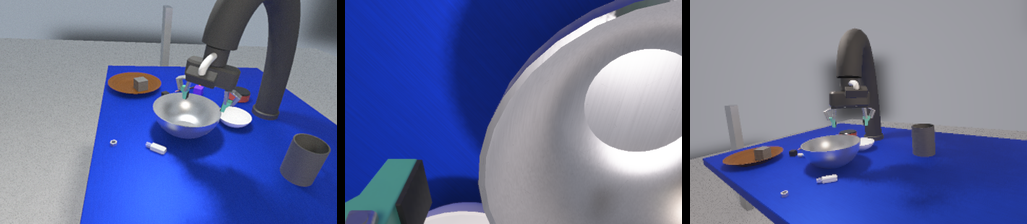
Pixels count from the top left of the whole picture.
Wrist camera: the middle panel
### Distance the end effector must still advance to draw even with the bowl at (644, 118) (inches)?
5.1 inches

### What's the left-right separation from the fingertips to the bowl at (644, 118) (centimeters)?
Right 4.9 centimeters

